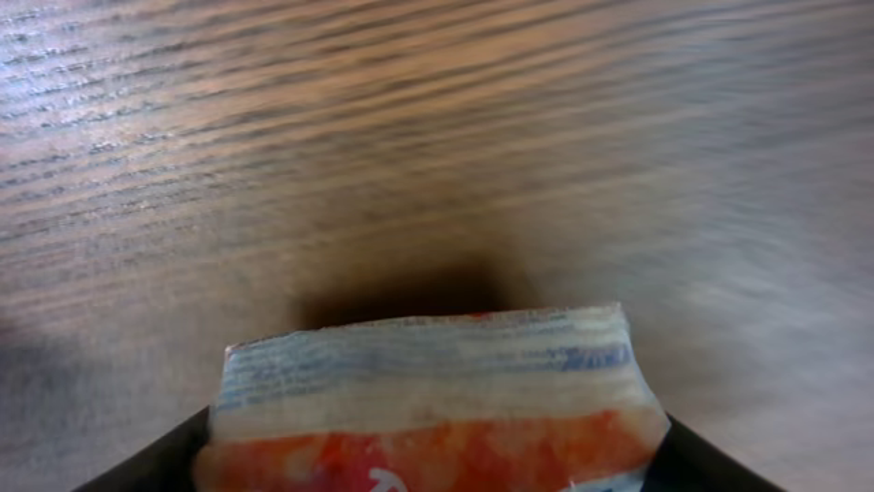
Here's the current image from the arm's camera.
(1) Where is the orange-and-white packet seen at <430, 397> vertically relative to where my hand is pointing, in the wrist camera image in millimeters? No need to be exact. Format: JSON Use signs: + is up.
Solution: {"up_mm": 22}
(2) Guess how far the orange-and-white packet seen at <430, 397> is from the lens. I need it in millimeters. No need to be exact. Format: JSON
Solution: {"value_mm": 67}
